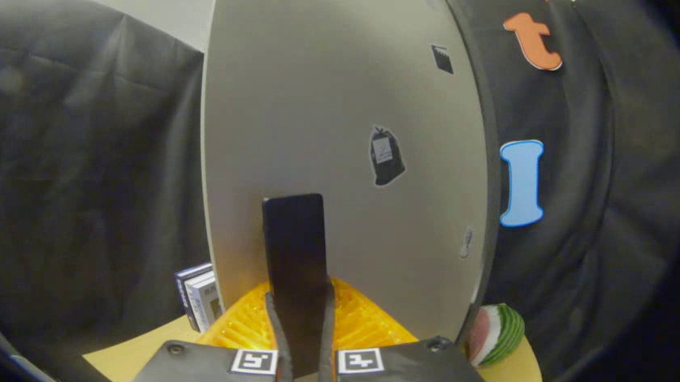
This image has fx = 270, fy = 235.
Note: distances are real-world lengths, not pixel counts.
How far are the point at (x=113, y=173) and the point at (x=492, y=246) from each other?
36.2 in

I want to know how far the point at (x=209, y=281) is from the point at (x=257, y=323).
25.9 in

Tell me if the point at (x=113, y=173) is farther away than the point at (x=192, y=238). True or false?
false

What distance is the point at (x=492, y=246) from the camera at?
12.5 in

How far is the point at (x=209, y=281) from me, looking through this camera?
24.7 in

